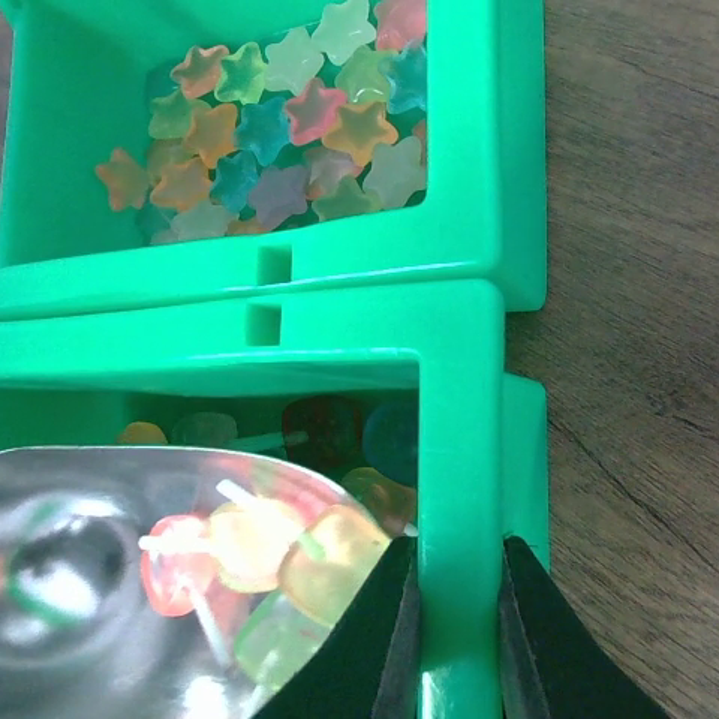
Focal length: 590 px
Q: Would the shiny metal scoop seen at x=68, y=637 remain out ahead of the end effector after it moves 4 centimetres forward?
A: No
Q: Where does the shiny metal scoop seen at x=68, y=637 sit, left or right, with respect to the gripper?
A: Left
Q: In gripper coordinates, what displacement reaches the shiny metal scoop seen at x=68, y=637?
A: 8.8 centimetres to the left; 4.2 centimetres down; 2.0 centimetres forward
